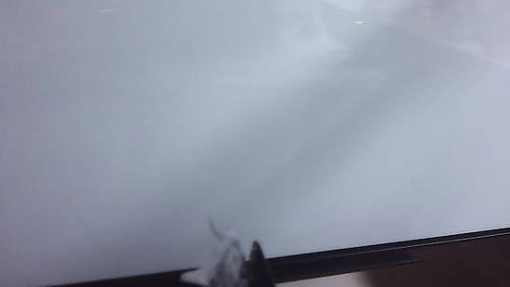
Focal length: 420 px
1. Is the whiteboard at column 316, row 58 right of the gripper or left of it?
Right
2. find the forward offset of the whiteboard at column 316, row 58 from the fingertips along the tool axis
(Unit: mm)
Around 333 mm
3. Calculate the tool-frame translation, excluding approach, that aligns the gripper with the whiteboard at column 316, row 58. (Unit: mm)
40 mm right, then 104 mm down
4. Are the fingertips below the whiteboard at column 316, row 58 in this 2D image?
Yes
